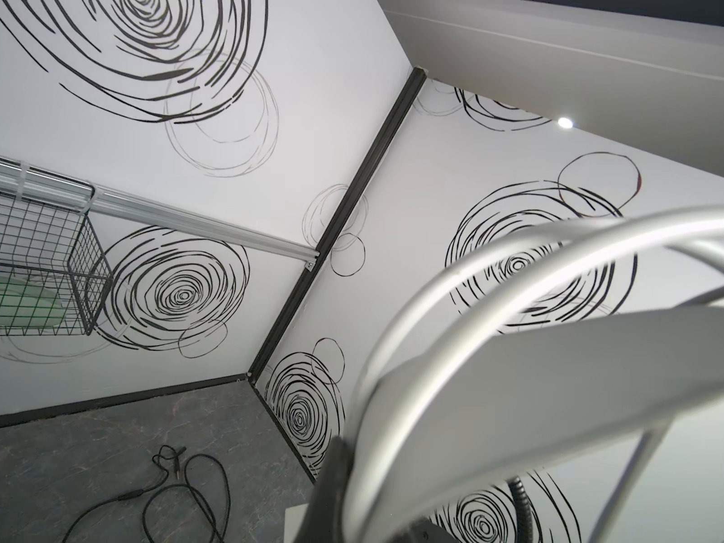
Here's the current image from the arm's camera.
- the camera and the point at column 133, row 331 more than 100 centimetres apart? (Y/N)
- N
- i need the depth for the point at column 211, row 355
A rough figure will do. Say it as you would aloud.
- Eighty-one centimetres
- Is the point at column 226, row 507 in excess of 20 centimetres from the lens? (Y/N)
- Y
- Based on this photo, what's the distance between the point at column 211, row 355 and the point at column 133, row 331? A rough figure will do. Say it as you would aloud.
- Twenty-two centimetres
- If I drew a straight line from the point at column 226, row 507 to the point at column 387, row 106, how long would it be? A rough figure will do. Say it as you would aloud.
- Ninety-two centimetres
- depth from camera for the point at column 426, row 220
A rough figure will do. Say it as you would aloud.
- Seventy-four centimetres
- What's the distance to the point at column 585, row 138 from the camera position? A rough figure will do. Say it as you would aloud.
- Fifty-nine centimetres
